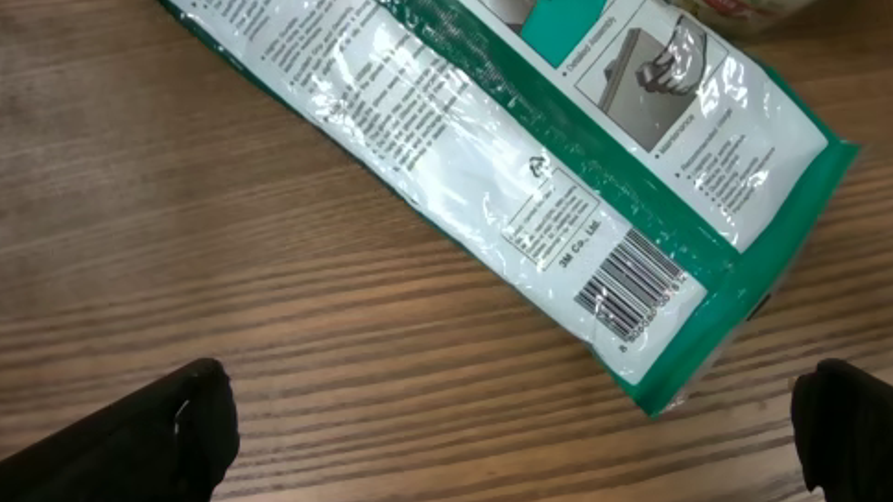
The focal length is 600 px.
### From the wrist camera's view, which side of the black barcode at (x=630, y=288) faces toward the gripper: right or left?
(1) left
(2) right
1

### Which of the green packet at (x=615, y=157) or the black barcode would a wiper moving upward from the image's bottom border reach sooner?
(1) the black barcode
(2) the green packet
1

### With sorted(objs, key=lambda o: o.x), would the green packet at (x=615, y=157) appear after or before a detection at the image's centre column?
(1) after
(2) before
1

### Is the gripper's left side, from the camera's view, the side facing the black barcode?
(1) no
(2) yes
1

